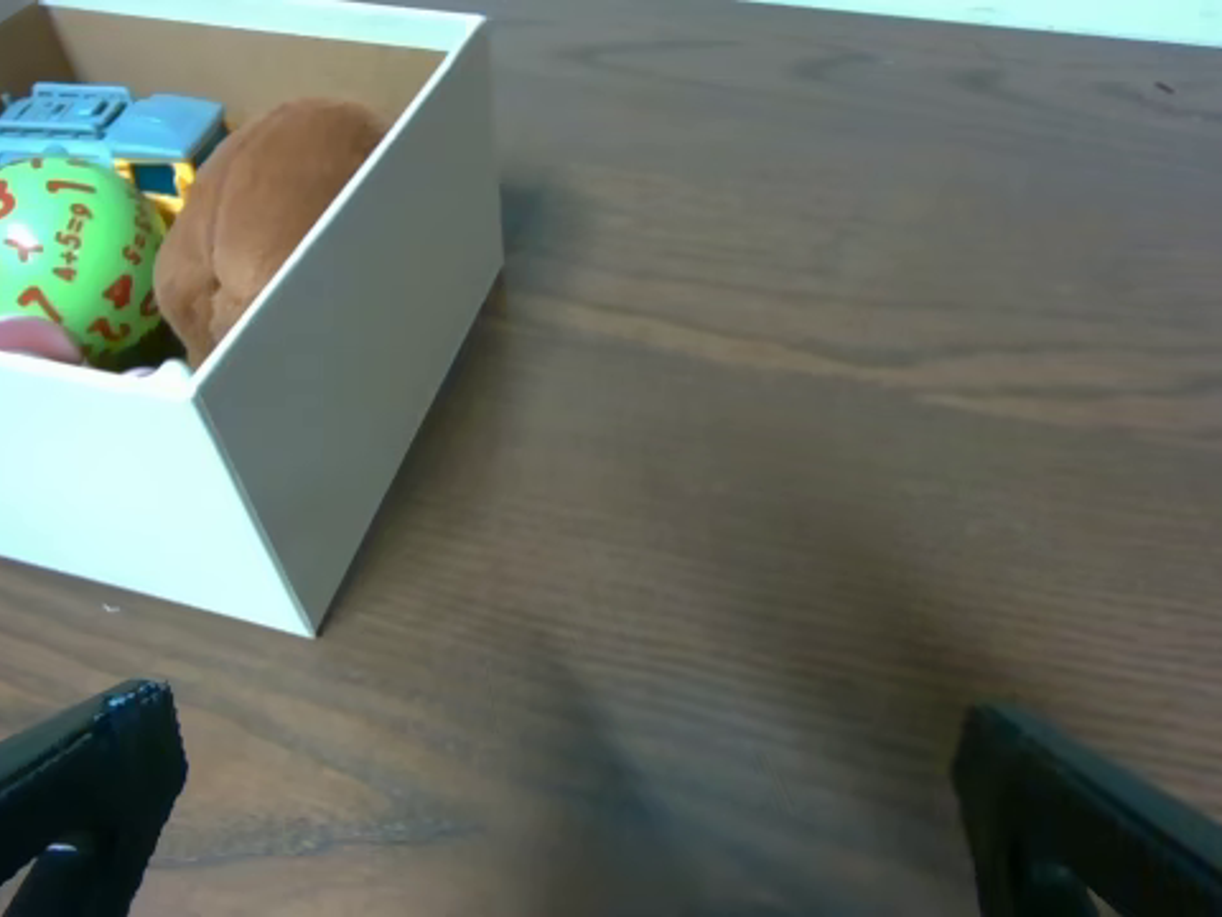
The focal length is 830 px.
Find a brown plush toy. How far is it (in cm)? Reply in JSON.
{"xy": [276, 174], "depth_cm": 24.6}
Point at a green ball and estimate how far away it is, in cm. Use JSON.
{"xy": [54, 230], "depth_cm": 25.5}
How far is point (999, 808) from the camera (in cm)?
8.8
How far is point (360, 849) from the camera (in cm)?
20.4
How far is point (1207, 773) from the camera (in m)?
0.214
